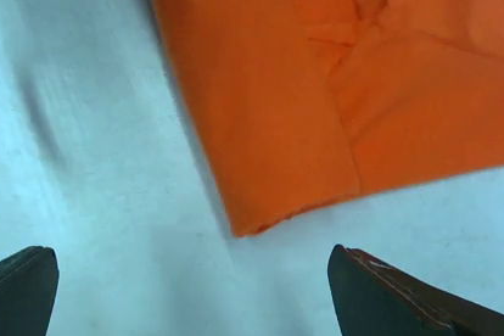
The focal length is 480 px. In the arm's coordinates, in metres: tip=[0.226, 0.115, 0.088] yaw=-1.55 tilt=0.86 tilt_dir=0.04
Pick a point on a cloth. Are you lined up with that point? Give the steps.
Cloth: at (362, 48)
Where the gripper would land, going straight down: (192, 228)
Offset right in the image ≈ 0.083 m
Offset up in the image ≈ 0.088 m
Image right, in the arm's axes = (cos(yaw), sin(yaw)) = (cos(-1.55), sin(-1.55)) = (0.021, -1.000)
Image up, in the arm's axes = (-sin(yaw), cos(yaw)) = (1.000, 0.021)
Move = offset right × image right + offset up × image up = 0.083 × (0.021, -1.000) + 0.088 × (1.000, 0.021) = (0.090, -0.081) m
Target = tip + move = (0.226, 0.115) + (0.090, -0.081) = (0.316, 0.034) m
Length of the move = √(0.090² + (-0.081)²) = 0.121 m
Lined up (within 0.02 m)? 0.121 ≥ 0.02, so no
